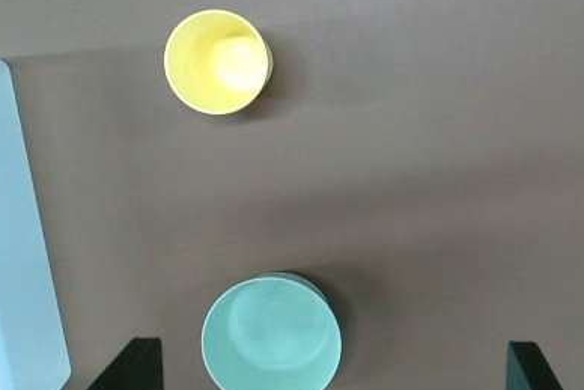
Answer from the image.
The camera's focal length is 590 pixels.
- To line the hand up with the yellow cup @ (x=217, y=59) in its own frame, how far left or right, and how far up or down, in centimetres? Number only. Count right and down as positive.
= -12.7, -9.3
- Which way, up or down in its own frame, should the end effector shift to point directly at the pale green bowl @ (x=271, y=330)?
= down
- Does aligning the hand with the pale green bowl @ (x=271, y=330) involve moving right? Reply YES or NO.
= NO
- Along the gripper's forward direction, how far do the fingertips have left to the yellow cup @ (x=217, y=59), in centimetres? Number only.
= 35.1
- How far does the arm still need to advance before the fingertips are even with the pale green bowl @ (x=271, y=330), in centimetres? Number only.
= 36.6
